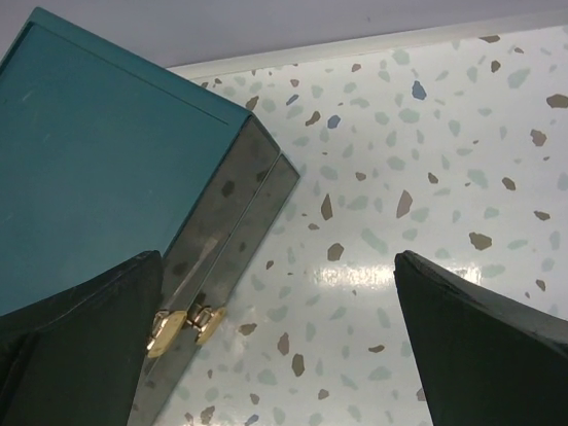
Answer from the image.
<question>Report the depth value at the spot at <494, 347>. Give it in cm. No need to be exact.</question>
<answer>8cm.</answer>
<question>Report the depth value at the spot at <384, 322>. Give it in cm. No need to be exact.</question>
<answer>37cm.</answer>
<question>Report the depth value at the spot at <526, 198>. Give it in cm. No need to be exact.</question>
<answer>36cm.</answer>
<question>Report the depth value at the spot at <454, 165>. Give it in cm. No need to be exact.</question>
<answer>38cm.</answer>
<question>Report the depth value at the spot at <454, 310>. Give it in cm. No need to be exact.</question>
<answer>10cm.</answer>
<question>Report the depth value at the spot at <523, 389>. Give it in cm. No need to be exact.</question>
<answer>7cm.</answer>
